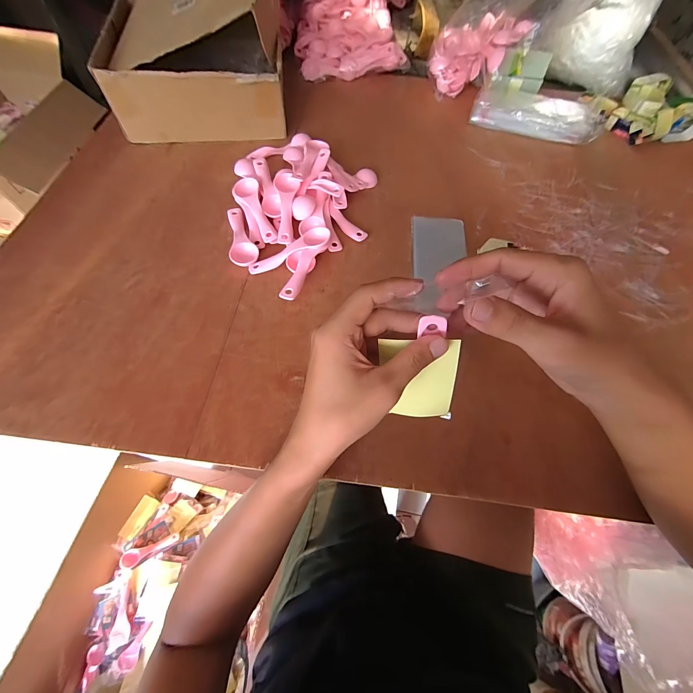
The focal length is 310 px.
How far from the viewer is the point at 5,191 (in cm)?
135.3

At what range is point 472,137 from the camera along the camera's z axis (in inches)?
22.76

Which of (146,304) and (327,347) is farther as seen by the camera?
(146,304)

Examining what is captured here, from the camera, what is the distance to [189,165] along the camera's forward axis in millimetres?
525

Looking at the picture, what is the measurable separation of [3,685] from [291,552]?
0.61m

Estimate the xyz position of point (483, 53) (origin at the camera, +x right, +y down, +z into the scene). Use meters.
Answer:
(0.267, -0.570, 0.608)

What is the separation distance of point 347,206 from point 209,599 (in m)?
0.48

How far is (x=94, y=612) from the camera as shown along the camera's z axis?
28.96 inches

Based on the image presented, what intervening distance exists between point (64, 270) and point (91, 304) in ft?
0.26

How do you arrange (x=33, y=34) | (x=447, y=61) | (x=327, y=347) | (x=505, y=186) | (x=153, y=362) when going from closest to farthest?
1. (x=327, y=347)
2. (x=153, y=362)
3. (x=505, y=186)
4. (x=447, y=61)
5. (x=33, y=34)

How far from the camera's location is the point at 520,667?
394mm

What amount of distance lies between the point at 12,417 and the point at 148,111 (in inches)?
18.90

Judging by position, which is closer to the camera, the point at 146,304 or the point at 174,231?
the point at 146,304

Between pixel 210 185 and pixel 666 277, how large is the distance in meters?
0.69

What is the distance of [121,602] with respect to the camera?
2.377ft

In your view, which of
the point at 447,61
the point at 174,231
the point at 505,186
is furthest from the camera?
the point at 447,61

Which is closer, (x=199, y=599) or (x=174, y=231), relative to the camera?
(x=199, y=599)

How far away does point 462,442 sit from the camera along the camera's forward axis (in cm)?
32.6

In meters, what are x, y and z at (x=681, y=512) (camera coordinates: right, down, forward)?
(0.253, 0.125, 0.236)

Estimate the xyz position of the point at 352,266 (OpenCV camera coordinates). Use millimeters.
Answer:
(9, -110, 430)

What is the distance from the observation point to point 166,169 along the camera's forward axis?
511 millimetres

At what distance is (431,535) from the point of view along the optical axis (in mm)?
450

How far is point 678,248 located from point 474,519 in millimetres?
500
